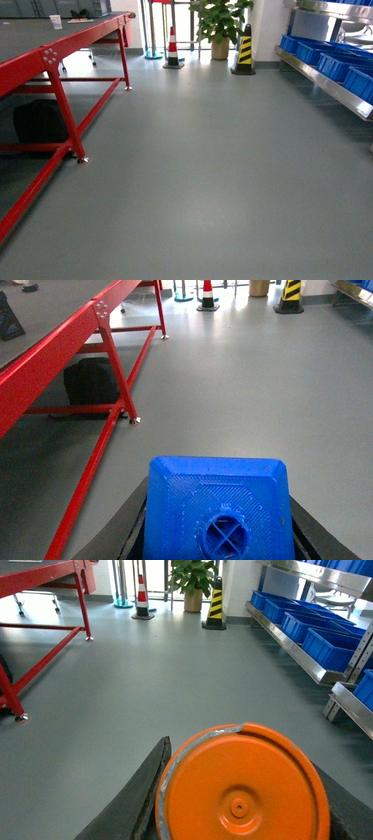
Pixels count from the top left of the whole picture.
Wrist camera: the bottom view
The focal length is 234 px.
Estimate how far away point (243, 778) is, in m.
0.06
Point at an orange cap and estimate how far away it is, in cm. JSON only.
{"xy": [241, 791], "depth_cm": 6.4}
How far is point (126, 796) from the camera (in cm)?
6.7
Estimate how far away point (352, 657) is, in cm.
149.6
